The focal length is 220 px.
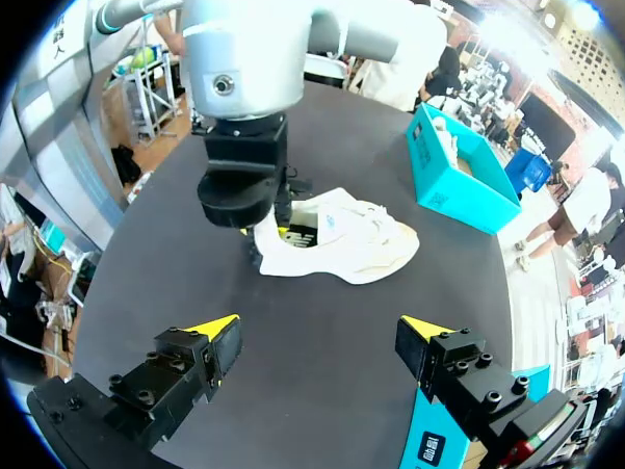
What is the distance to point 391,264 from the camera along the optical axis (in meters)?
0.35

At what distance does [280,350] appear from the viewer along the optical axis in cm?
28.9

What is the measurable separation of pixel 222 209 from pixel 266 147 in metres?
0.06

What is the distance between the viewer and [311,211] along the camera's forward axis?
1.088 feet

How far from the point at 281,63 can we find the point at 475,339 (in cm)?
18.5

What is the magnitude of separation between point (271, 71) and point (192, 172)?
401 mm

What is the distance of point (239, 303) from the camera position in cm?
31.5

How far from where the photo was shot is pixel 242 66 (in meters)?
0.10

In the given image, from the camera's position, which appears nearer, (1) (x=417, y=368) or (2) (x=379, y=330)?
(1) (x=417, y=368)

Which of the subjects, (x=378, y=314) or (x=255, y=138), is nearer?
(x=255, y=138)

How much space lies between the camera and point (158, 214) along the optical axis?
364 mm

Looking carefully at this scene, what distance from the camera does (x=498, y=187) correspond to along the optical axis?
1.605ft

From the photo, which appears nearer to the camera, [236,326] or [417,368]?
[417,368]

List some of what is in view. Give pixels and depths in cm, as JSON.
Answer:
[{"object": "shoe", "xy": [352, 238], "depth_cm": 30.4}]

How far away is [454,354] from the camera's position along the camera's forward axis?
58 millimetres

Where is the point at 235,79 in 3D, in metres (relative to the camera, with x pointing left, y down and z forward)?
(0.051, -0.101, 0.110)

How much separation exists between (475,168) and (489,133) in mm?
4581

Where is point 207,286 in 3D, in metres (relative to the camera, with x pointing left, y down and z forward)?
(0.170, 0.083, 0.318)
